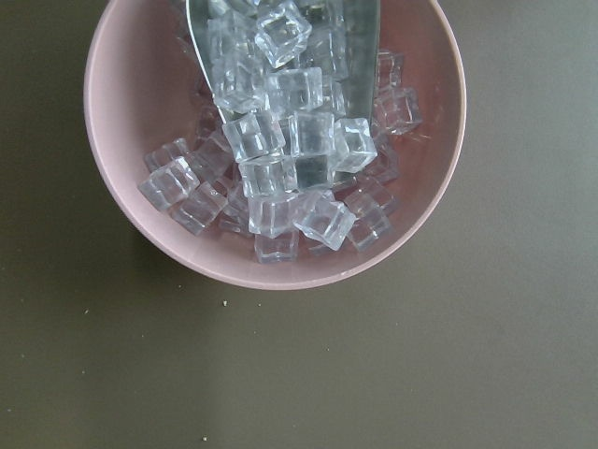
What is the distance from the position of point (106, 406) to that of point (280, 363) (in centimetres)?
12.9

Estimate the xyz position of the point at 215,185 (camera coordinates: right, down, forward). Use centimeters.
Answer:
(-5.2, -2.3, 26.7)

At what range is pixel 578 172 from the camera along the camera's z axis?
33.8 centimetres

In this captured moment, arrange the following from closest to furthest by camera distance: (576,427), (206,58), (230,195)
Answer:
(206,58) → (230,195) → (576,427)

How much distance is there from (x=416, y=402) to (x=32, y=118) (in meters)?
0.351

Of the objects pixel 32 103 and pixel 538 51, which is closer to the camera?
pixel 32 103

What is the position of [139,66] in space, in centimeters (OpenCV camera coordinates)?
(-9.4, -9.2, 25.4)

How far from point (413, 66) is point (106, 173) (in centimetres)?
18.9

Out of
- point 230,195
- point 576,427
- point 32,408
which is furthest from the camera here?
point 576,427

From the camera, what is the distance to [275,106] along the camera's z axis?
22.9 cm

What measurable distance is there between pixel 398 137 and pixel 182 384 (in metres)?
0.231

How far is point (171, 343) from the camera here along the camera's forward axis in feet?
1.030

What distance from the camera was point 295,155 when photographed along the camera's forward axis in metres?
0.232

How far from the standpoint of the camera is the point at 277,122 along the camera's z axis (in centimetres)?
23.0

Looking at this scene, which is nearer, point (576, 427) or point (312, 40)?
point (312, 40)

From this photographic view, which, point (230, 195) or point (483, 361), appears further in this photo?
point (483, 361)

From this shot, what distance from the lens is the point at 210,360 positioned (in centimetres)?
31.6

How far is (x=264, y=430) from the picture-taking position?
318 mm

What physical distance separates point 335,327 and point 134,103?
8.09 inches

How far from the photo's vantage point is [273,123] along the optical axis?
0.230 meters

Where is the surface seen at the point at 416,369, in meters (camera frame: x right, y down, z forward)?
(0.088, 0.111, 0.327)

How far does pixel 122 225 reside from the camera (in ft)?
1.026

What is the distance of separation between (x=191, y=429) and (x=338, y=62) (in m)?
0.270
